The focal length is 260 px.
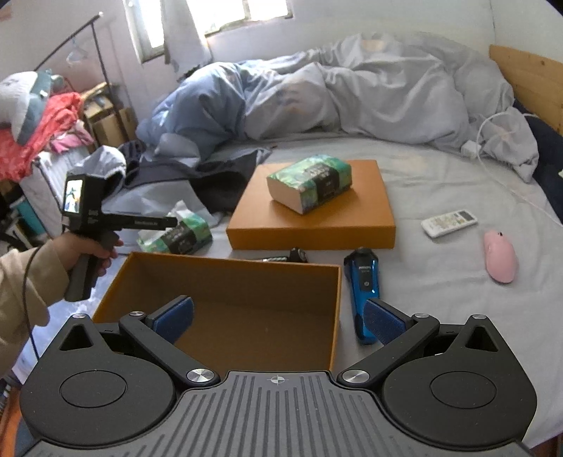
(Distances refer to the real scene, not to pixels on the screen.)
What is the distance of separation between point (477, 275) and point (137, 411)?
45.9 centimetres

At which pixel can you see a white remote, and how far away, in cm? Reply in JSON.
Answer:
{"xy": [449, 222], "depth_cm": 42.2}

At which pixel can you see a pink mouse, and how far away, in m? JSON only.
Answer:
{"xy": [500, 257], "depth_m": 0.323}

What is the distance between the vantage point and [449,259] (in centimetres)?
37.3

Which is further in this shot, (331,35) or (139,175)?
(331,35)

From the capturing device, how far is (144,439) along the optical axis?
3.3 cm

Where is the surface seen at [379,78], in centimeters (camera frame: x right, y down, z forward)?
(34.1, -53.5, 73.5)

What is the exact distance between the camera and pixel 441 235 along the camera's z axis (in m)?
0.410

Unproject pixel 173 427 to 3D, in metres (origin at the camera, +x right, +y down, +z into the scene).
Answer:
(-0.020, 0.037, 0.038)

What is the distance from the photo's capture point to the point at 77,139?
3.164 ft

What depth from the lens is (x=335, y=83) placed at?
0.791 m

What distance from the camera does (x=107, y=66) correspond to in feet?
3.770

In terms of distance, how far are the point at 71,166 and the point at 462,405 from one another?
1.451 metres

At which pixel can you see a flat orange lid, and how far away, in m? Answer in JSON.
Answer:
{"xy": [366, 211], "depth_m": 0.437}

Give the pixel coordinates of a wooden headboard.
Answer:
(528, 81)

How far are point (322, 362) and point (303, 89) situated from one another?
0.815 metres

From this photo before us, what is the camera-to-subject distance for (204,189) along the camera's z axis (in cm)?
58.8

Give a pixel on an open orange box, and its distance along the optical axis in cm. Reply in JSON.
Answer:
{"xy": [225, 264], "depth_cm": 30.8}

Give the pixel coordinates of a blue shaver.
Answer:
(364, 292)

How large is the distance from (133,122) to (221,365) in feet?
5.267

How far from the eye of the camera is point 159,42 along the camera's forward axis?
111.1cm

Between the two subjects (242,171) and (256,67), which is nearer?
(242,171)

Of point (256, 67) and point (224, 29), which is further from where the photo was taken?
point (224, 29)
